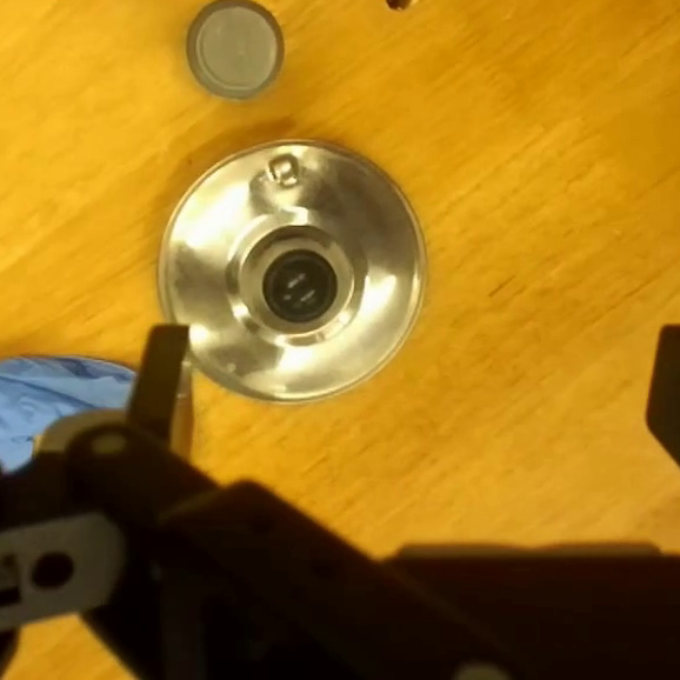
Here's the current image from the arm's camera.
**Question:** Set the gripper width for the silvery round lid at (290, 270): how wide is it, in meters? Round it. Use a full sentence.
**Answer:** The real width of the silvery round lid at (290, 270) is roughly 0.09 m.

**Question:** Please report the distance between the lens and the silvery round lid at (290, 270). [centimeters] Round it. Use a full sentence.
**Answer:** From the lens, the silvery round lid at (290, 270) is about 28 cm away.

